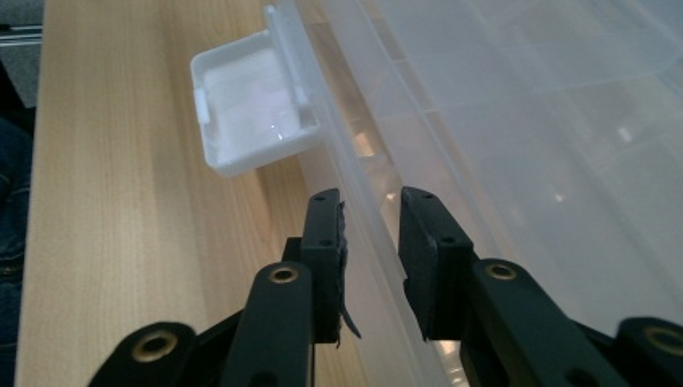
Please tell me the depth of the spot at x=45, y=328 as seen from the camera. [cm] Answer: 16 centimetres
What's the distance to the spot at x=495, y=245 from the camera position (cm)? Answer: 21 centimetres
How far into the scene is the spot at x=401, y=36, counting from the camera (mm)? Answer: 301 millimetres
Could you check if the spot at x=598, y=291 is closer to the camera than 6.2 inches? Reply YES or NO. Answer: NO
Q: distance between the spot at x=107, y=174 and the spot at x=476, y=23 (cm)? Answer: 31 centimetres
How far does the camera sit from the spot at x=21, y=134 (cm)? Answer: 26 centimetres
